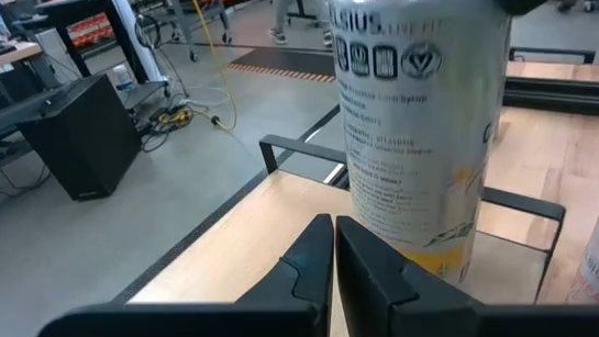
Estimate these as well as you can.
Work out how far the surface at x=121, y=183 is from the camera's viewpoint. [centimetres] 223.5 centimetres
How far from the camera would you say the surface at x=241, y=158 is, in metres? 2.213 metres
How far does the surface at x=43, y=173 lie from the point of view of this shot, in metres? 2.495 metres
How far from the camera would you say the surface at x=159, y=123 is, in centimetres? 276.8 centimetres
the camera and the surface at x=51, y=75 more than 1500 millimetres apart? Yes
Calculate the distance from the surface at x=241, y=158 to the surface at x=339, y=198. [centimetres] 199.9 centimetres
